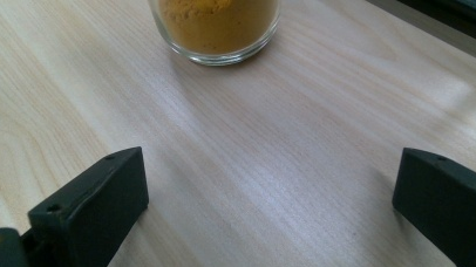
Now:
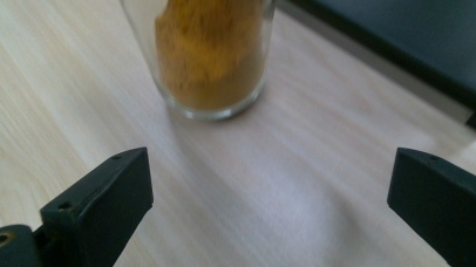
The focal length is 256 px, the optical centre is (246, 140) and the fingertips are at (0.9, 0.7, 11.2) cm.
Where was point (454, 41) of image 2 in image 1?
out of view
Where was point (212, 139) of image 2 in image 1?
[221, 87]
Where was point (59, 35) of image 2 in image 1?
out of view
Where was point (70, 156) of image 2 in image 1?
[65, 107]
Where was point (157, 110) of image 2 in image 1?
[159, 59]
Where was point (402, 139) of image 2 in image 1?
[433, 85]
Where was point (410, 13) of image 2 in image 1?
out of view
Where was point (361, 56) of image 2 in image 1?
[383, 2]
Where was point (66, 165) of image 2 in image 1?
[60, 116]
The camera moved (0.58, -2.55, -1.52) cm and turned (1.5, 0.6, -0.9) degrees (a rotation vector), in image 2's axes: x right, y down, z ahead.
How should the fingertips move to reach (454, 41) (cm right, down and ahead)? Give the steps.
Same point in image 1: out of view, so can't triangulate
Depth ~ 18.3 cm
Right of the camera = (x - centre x) * depth / focal length = (454 - 246) * 18.3 / 256 = 14.9 cm
Down from the camera = (y - centre y) * depth / focal length = (41 - 140) * 18.3 / 256 = -7.1 cm
Offset = (right, down, depth) - fingertips = (14.9, -7.1, 18.3) - (0.9, 0.7, 11.2) = (14.0, -7.8, 7.1) cm
Between the fingers? no
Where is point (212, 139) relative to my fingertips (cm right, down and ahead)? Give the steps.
Same point in image 1: (221, 87)
Lens distortion: small
Without the rotation = (221, 87) rotated by (-1.5, -0.6, 0.9) degrees = (219, 93)
Shift in y = 93 - 139 = -46 px
Pixels from centre = 93 - 140 = -47 px
Depth = (focal length * move down - pixels from centre * move ahead) / shift = (256 * (-2.55) - (-47) * (-1.52)) / (-46) = (-652.8 - 71.44) / (-46) = -724.24 / (-46) = 15.7 cm
Right of the camera = (x - centre x) * depth / focal length = (212 - 246) * 15.7 / 256 = -2.1 cm
Down from the camera = (y - centre y) * depth / focal length = (139 - 140) * 15.7 / 256 = -0.1 cm
Offset = (right, down, depth) - fingertips = (-2.1, -0.1, 15.7) - (0.9, 0.7, 11.2) = (-3.0, -0.8, 4.5) cm
Between the fingers? no
